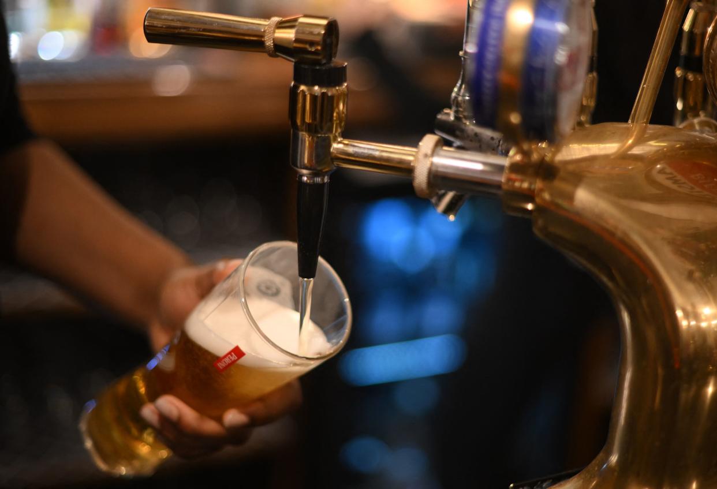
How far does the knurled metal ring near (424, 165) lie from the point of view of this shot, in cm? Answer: 54.7
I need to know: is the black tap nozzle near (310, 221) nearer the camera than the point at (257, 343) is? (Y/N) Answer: Y.
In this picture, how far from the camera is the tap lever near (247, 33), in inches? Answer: 22.5
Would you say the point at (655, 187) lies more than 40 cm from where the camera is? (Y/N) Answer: Y.
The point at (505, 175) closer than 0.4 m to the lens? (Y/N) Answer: N.
